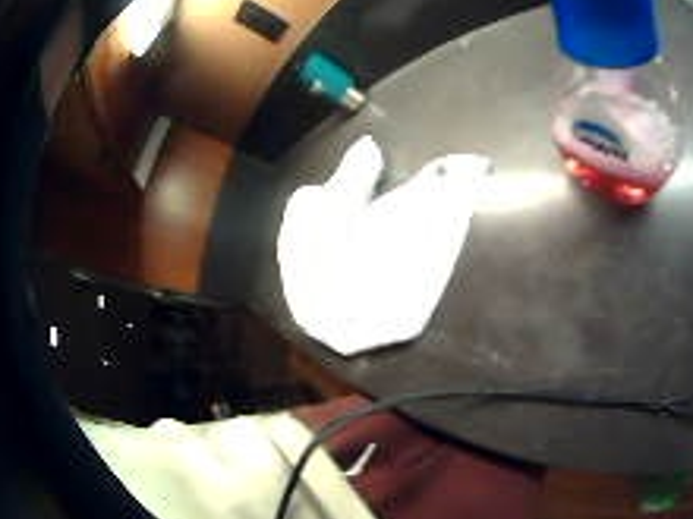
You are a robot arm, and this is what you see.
- camera to point <370, 341> distance pls
No need to be exact.
- 32 centimeters
- In this picture, how far from the camera is point <363, 42>? No need to be exact.
- 37 centimeters
- Is the camera more than 60 centimeters away from point <464, 143>?
- Nope
- Camera distance of point <546, 250>? No need to be exact.
- 17 centimeters
- Looking at this photo, what's the depth of point <401, 133>? No need to be exact.
- 38 centimeters
- depth from camera for point <543, 224>
No need to be exact.
- 18 centimeters
